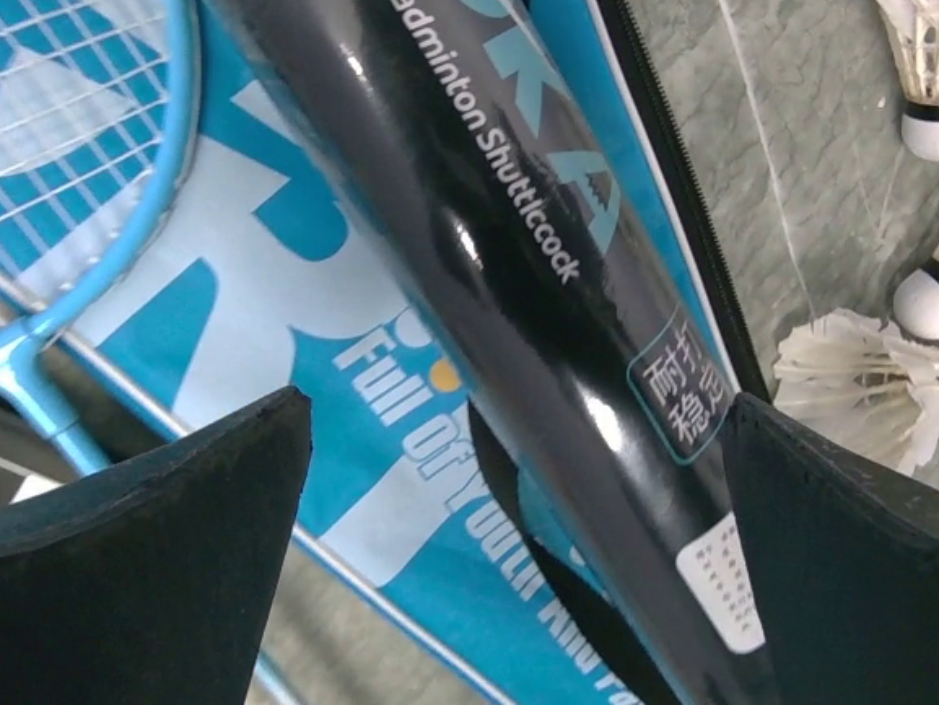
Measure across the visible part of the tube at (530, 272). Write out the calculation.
Actual span: about 5.8 cm
Endpoints: (439, 333), (629, 206)
Apparent span = sqrt((629 - 439)^2 + (333 - 206)^2) = 229 px
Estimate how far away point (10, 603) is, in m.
0.065
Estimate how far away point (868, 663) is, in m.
0.082
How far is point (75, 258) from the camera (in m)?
0.195
